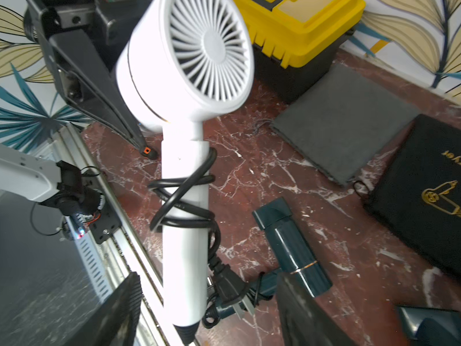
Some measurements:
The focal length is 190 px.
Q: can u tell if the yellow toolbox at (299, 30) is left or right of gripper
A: Right
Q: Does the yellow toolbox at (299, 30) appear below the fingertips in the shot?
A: No
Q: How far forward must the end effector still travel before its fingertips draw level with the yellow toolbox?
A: Approximately 35.4 centimeters
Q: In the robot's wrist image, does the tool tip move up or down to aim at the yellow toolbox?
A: Up
